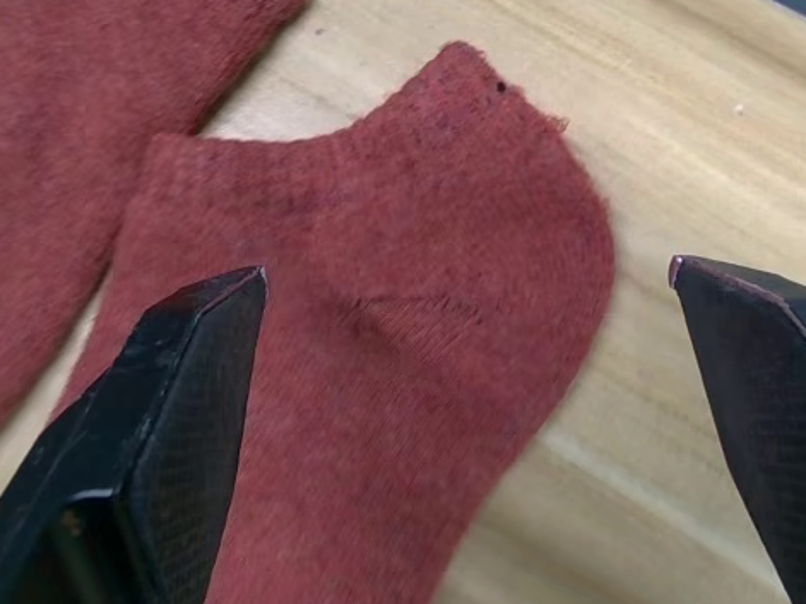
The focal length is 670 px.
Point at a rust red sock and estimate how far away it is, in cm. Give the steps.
Position in the image: (432, 240)
Edges: (130, 205), (520, 451)
Apparent size = √((520 − 130)² + (451 − 205)²) = 461 px
Physical size ≈ 9.2 cm
Distance = focal length × physical size ÷ apparent size = 670 × 9.2 ÷ 461 = 13.4 cm
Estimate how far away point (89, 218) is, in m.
0.137
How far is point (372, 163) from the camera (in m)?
0.134
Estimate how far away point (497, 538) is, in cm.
12.9
